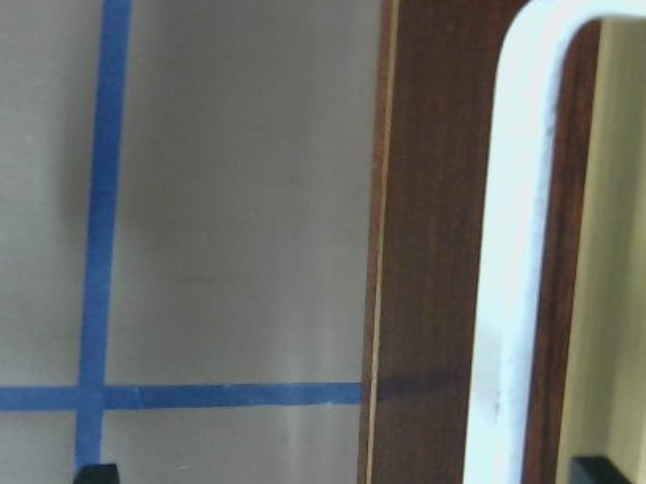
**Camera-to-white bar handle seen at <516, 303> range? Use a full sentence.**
The white bar handle seen at <516, 303> sits about 157 millimeters away.

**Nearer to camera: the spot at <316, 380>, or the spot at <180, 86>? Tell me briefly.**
The spot at <180, 86>, I think.

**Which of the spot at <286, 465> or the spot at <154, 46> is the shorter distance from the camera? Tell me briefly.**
The spot at <154, 46> is closer to the camera.

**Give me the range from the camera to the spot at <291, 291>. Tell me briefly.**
Somewhere near 309 millimeters.

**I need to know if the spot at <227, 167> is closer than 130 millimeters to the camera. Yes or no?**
No.

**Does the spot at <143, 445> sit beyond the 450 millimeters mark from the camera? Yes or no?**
No.

